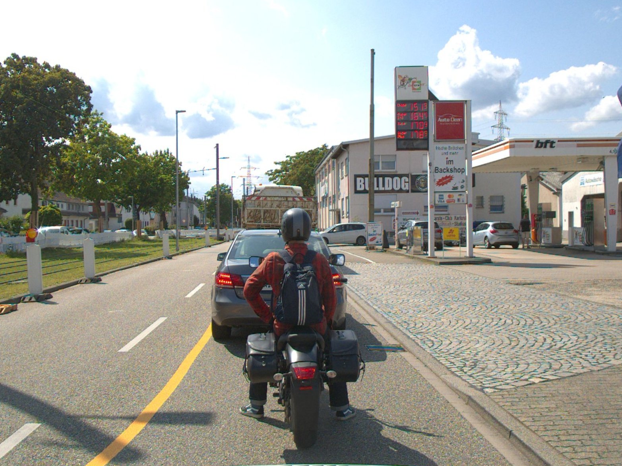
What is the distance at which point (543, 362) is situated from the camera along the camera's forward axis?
706 cm

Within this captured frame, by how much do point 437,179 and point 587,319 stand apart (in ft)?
53.9

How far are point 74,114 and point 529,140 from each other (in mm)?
27730

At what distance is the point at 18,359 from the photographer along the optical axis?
760 centimetres

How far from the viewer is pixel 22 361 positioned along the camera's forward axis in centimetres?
747

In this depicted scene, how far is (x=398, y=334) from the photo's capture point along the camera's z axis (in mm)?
9251

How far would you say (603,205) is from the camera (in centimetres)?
3053

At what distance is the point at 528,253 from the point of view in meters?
30.4

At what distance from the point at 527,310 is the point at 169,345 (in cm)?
600

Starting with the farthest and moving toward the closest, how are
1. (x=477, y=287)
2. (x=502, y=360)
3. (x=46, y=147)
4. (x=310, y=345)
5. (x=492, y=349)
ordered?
(x=46, y=147), (x=477, y=287), (x=492, y=349), (x=502, y=360), (x=310, y=345)

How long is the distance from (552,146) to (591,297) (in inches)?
702

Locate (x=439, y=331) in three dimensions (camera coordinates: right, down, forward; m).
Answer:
(1.85, 1.35, 9.31)

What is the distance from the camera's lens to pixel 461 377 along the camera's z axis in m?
6.62

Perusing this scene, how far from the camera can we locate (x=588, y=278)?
16639mm

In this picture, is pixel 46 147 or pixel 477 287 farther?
pixel 46 147

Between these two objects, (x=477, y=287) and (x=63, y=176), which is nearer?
(x=477, y=287)

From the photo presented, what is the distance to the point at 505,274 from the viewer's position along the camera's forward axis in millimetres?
18474

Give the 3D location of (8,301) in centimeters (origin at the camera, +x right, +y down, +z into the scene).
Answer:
(-622, 134, 1304)

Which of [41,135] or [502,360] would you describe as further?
[41,135]

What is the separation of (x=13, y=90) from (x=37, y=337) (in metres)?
34.1

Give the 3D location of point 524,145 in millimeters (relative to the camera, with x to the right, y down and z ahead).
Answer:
(9497, -3732, 28851)

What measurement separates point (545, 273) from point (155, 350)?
13.9 meters

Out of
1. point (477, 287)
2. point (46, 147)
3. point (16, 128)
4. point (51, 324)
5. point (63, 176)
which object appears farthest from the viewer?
point (63, 176)
